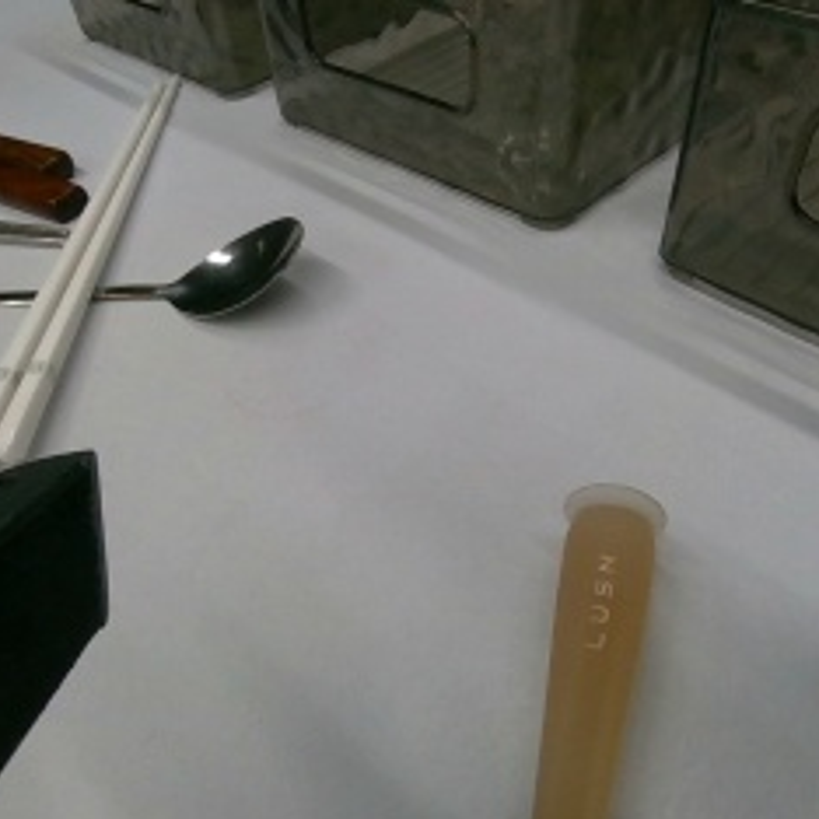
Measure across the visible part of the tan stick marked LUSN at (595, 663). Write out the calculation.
Physical size ≈ 1.5 cm
Endpoints: (552, 659), (639, 668)
Size in pixels = √((639 − 552)² + (668 − 659)²) = 87 px
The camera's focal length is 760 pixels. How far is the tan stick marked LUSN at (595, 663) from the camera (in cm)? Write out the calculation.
Distance from the camera = focal length × physical size / size in pixels = 760 × 1.5 / 87 = 13.1 cm
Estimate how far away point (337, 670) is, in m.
0.153
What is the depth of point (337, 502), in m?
0.183
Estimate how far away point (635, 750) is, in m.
0.137
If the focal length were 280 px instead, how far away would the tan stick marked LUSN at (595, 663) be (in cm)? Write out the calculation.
Distance from the camera = focal length × physical size / size in pixels = 280 × 1.5 / 87 = 4.8 cm
